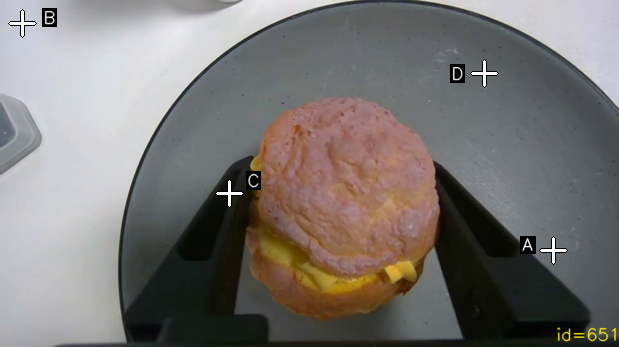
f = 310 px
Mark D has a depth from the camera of 144mm.
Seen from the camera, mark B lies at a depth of 211mm.
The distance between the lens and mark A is 132mm.
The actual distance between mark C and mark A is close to 137mm.
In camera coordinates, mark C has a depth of 106mm.
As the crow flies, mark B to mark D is 289mm.
